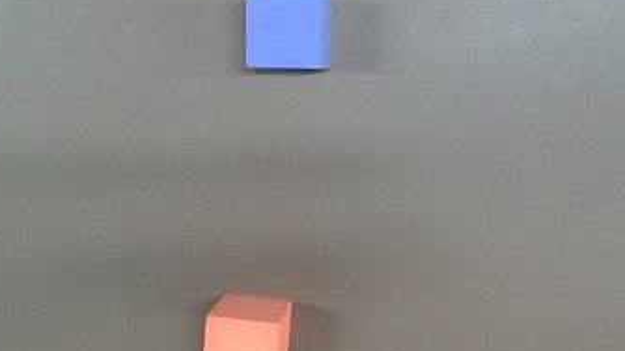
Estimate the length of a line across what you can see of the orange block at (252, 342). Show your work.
True size ≈ 6.9 cm
Edges: (206, 339), (288, 346)
Size in pixels = √((288 - 206)² + (346 - 339)²) = 82 px
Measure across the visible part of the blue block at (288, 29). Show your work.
True size ≈ 6.4 cm
Edges: (247, 28), (329, 31)
Size in pixels = √((329 - 247)² + (31 - 28)²) = 82 px
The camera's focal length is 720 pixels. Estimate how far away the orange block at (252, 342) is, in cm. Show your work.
Distance from the camera = focal length × true size / size in pixels = 720 × 6.9 / 82 = 60.6 cm
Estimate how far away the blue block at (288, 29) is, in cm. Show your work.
Distance from the camera = focal length × true size / size in pixels = 720 × 6.4 / 82 = 56.2 cm
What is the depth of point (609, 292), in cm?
64.3
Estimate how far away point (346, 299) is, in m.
0.654
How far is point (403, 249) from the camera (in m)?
0.645
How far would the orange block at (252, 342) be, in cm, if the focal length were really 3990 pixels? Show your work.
Distance from the camera = focal length × true size / size in pixels = 3990 × 6.9 / 82 = 335.7 cm
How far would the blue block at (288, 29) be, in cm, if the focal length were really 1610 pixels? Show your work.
Distance from the camera = focal length × true size / size in pixels = 1610 × 6.4 / 82 = 125.7 cm
